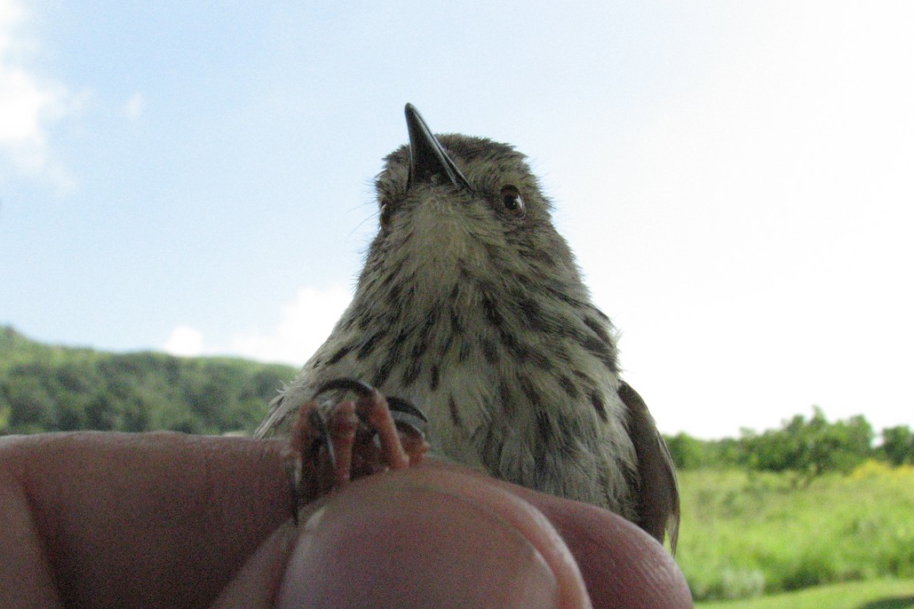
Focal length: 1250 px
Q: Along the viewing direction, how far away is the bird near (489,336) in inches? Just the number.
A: 3.5
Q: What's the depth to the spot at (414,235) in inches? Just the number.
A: 3.8
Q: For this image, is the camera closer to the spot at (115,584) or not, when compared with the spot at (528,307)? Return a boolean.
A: True
